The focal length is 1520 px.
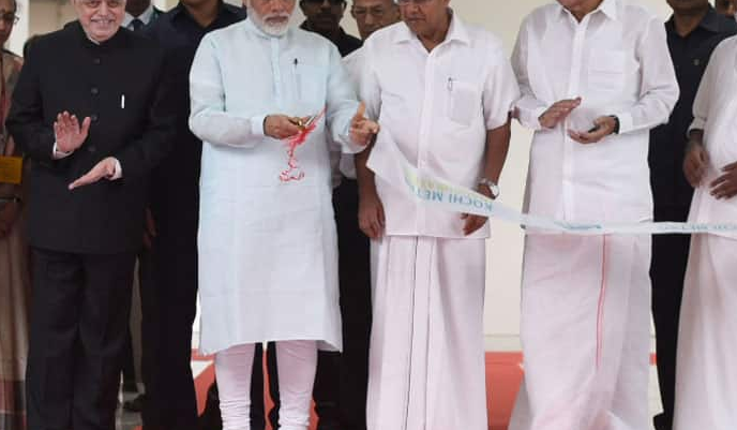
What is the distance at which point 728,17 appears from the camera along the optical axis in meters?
6.35

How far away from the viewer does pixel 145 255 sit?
567 centimetres

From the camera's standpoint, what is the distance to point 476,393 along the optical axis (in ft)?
17.3

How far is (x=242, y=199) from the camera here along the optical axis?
16.7 ft

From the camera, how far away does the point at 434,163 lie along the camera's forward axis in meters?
5.18

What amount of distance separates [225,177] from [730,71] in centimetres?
181

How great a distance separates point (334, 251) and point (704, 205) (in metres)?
1.31

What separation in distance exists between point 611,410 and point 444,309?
69 cm

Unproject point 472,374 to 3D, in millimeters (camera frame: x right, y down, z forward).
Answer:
(360, 550, 5273)

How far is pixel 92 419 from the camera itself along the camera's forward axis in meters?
5.25

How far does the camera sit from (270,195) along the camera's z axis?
5.11m

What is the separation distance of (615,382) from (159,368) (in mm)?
1666

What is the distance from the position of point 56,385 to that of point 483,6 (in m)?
10.7

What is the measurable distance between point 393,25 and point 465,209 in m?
0.85

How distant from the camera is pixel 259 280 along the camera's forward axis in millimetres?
5111

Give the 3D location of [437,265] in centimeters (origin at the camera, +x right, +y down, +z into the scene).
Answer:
(24, 17, 522)

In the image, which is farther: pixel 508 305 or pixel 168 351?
pixel 508 305

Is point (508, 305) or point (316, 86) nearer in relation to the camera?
point (316, 86)

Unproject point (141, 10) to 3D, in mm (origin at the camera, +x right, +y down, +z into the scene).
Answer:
(-914, -825, 6121)

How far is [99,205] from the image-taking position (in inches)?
202

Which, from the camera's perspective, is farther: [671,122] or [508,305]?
[508,305]
